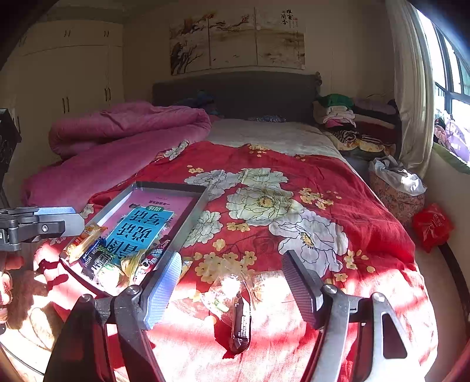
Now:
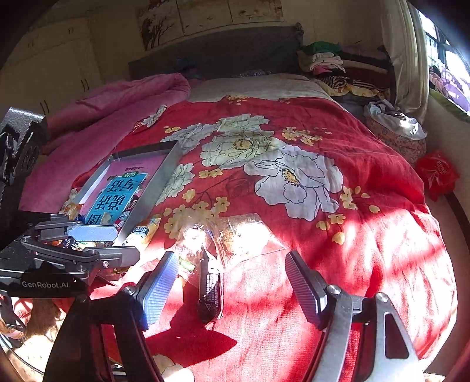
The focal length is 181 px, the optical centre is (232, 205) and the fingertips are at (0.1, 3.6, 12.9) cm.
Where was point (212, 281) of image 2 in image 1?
[246, 322]
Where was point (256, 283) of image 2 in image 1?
[277, 324]
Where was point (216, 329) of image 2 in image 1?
[244, 359]
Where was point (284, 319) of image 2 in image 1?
[299, 351]
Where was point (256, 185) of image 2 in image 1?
[279, 245]
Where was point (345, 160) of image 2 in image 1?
[352, 228]
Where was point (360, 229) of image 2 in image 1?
[358, 285]
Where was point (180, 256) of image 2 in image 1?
[216, 298]
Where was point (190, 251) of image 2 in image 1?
[227, 297]
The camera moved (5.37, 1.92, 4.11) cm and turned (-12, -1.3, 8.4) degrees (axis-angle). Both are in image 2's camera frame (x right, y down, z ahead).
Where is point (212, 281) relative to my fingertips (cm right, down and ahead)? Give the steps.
In image 1: (246, 322)
Lens distortion: too large to triangulate
Depth ≈ 15.2 cm
Right of the camera ≈ -1.8 cm
Down from the camera ≈ 6.9 cm
From the fingertips = (right, down, depth) - fingertips = (-1.8, 6.9, 15.2) - (0.1, 3.6, 12.9) = (-1.9, 3.3, 2.3) cm
Between the fingers? no
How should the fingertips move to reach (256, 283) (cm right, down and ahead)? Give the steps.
In image 1: (277, 324)
Lens distortion: too large to triangulate
Depth ≈ 16.2 cm
Right of the camera ≈ 2.3 cm
Down from the camera ≈ 7.5 cm
From the fingertips = (right, down, depth) - fingertips = (2.3, 7.5, 16.2) - (0.1, 3.6, 12.9) = (2.2, 3.9, 3.3) cm
Between the fingers? no
